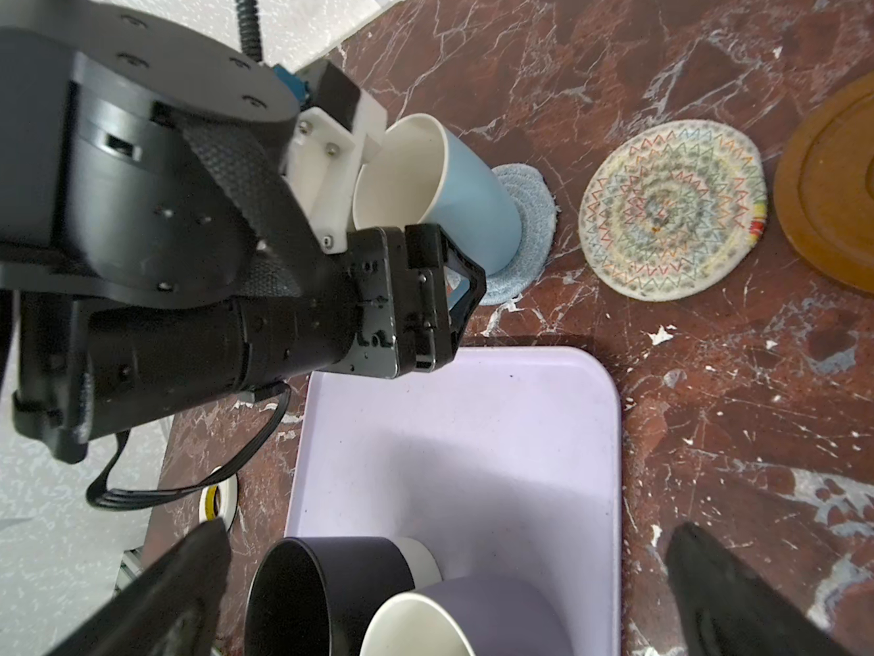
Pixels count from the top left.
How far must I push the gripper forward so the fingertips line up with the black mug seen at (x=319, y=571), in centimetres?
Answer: roughly 9.2 cm
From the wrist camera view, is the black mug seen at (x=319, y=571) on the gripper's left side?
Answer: yes
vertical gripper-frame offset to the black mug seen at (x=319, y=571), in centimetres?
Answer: 15.2 cm down
